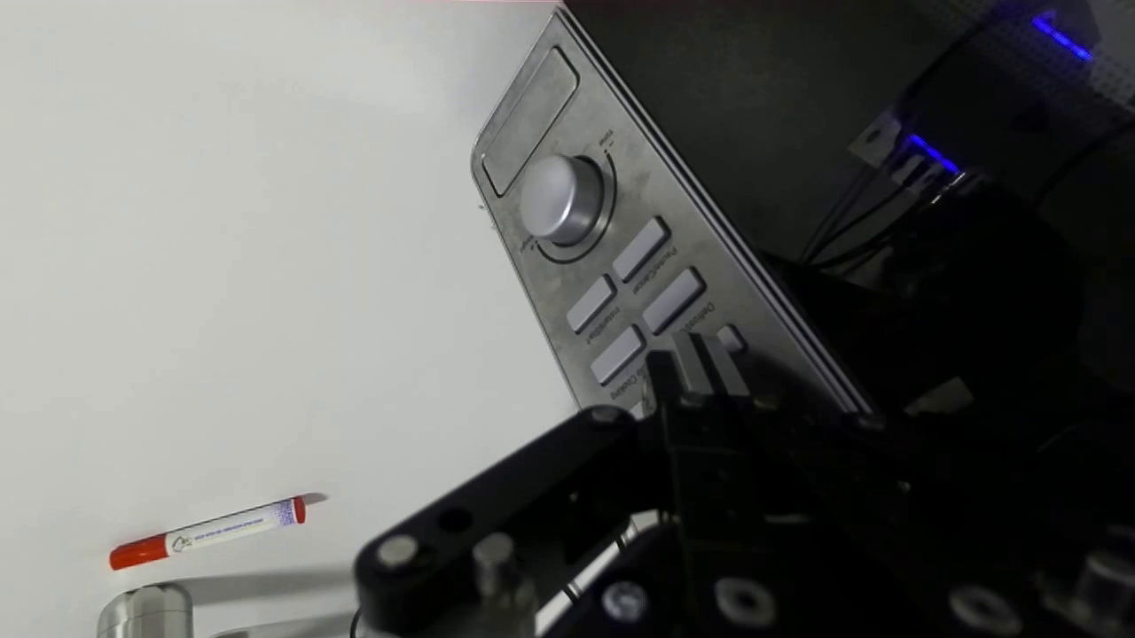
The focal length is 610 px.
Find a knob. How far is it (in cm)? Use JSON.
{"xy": [559, 200], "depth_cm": 20.9}
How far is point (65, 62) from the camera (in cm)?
20.5
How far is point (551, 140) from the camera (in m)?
0.233
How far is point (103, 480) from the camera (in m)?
0.394
